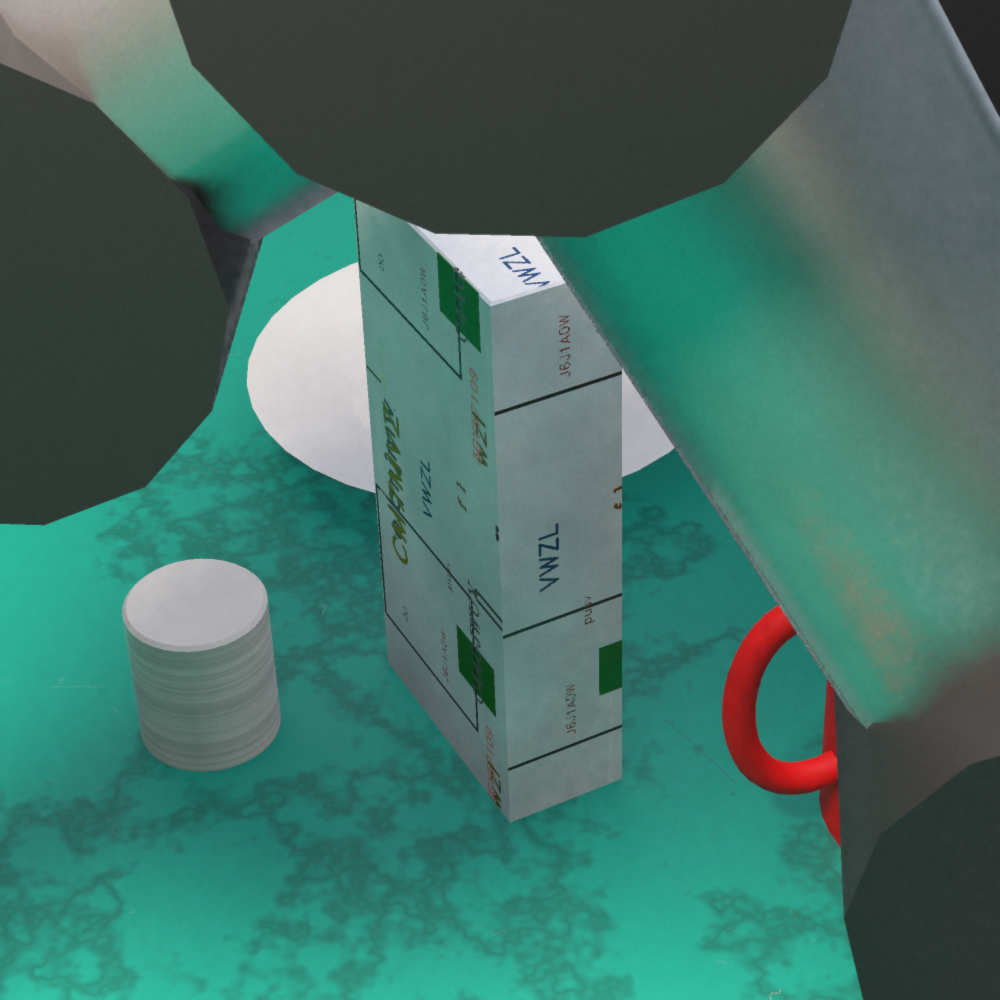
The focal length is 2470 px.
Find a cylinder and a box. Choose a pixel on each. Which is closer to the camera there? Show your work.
Cylinder: pixel (202, 664), depth ≈ 76.9 cm
Box: pixel (497, 504), depth ≈ 69.9 cm
Comparison: 69.9 < 76.9
Closer: box
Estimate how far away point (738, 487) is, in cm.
45.4
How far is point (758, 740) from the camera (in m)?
0.73
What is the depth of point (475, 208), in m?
0.39
